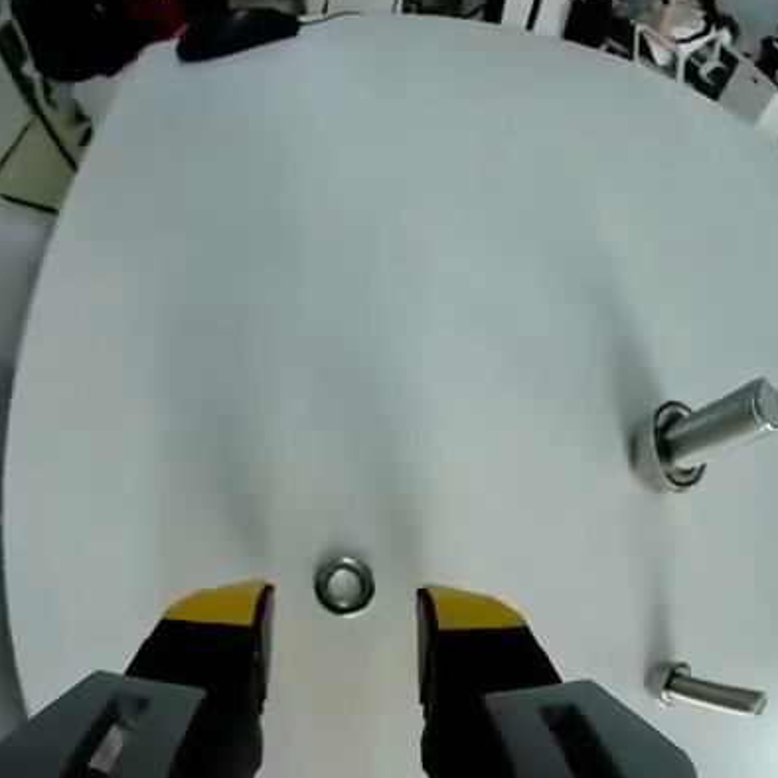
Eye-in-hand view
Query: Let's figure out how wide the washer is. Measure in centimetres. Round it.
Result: 2 centimetres.
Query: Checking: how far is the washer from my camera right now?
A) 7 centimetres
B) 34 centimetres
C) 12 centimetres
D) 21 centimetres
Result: C)
